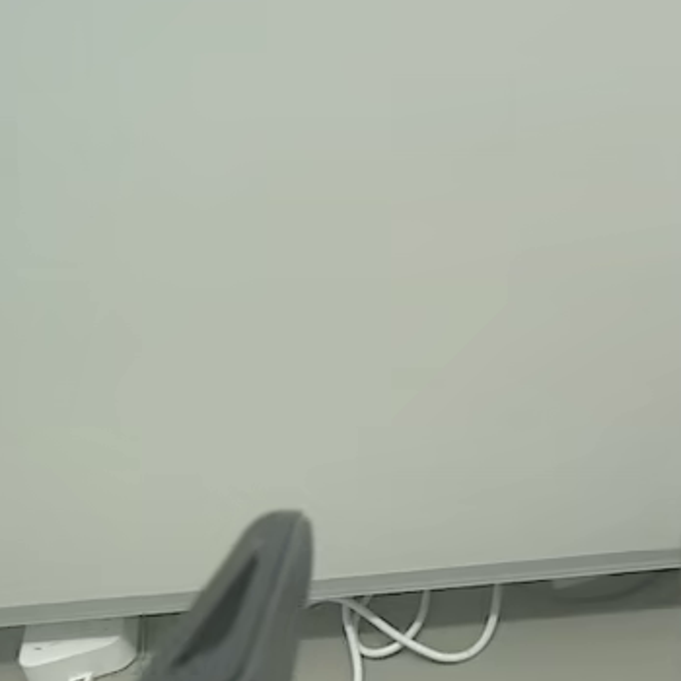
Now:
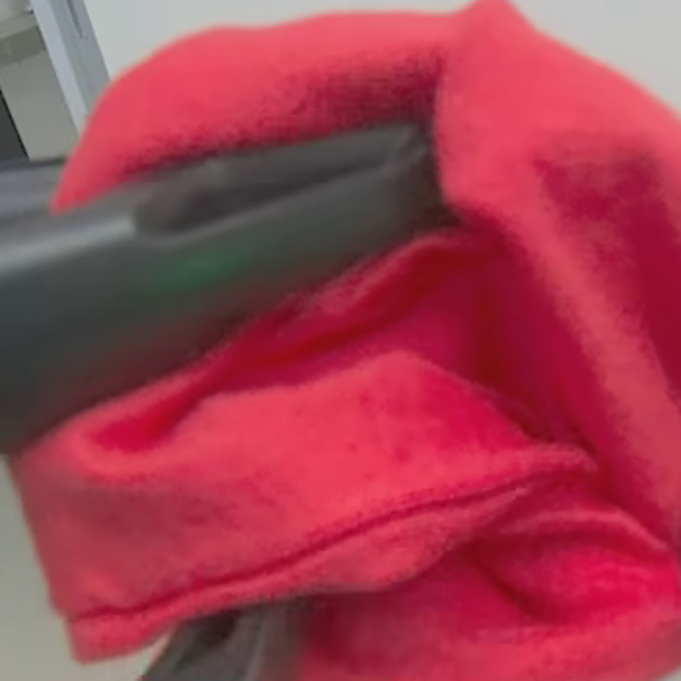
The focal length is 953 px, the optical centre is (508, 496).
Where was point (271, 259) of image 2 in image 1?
moved
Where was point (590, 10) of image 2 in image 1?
[17, 76]
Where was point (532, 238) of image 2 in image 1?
moved
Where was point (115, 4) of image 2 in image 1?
out of view
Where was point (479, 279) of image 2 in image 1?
moved
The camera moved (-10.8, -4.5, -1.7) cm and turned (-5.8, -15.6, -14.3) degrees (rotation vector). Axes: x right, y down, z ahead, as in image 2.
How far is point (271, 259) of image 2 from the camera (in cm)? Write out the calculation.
Same point in image 1: it moved, so can't triangulate
Estimated depth ≈ 7.9 cm
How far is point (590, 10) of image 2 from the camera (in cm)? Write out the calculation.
Same point in image 1: (17, 76)
Lens distortion: too large to triangulate
Estimated depth ≈ 57.6 cm
